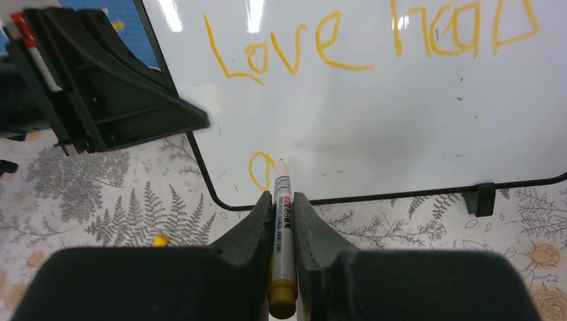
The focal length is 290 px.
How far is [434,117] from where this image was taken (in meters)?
0.207

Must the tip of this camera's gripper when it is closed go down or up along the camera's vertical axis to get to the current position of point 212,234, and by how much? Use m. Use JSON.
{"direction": "down", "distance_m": 0.053}

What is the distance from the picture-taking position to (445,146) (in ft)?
0.715

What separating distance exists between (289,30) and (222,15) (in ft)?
0.149

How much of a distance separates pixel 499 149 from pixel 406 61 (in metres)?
0.102

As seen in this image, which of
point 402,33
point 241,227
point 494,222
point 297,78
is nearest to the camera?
point 241,227

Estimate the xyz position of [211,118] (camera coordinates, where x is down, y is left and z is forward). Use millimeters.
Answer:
(-36, 59, 228)

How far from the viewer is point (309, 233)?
3.67 inches

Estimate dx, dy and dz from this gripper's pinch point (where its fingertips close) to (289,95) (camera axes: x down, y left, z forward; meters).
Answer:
(-0.068, -0.003, 0.061)

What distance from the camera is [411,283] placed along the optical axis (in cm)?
3.2

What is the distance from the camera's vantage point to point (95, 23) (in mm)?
218

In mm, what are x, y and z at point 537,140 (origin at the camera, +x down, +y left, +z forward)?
(-17, -182, 207)

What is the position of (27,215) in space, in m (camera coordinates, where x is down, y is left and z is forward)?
(0.063, 0.316, 0.348)

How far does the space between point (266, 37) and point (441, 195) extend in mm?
207

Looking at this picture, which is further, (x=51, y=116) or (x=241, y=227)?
(x=51, y=116)

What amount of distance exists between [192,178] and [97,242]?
124 mm

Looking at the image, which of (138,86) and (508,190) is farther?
(508,190)

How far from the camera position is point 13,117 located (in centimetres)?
21.3

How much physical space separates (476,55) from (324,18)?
3.94 inches

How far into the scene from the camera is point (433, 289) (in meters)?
0.031

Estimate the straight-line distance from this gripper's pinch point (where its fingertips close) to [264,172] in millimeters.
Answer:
102

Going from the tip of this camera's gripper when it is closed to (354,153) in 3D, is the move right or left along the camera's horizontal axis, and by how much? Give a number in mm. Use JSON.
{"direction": "right", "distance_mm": 55}

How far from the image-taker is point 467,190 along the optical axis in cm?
23.6

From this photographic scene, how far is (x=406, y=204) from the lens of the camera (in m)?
0.268

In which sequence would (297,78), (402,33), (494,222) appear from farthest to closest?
(494,222), (297,78), (402,33)

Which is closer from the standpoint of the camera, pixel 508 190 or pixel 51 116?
pixel 51 116

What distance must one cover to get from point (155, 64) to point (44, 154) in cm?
19.0
